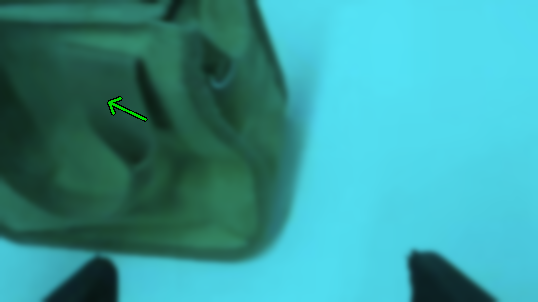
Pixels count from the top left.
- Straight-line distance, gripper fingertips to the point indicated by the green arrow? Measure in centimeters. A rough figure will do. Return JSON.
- {"answer_cm": 23}
